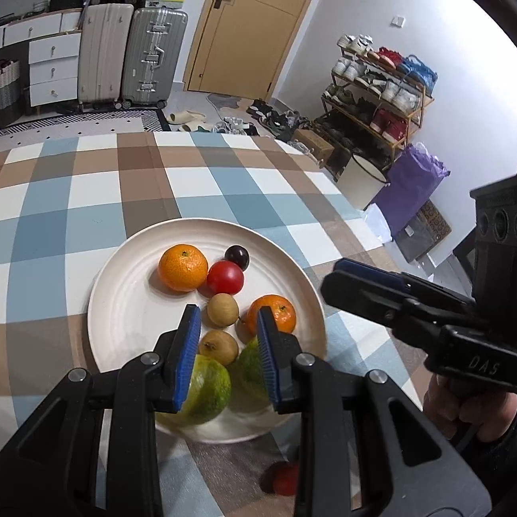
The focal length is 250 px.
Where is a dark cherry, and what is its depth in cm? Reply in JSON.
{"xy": [237, 255], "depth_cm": 22.5}
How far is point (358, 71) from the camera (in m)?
1.06
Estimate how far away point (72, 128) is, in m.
1.06
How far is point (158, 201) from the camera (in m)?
0.28
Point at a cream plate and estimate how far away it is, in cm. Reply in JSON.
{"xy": [117, 314], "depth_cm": 17.4}
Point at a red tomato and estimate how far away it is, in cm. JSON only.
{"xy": [225, 277], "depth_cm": 20.3}
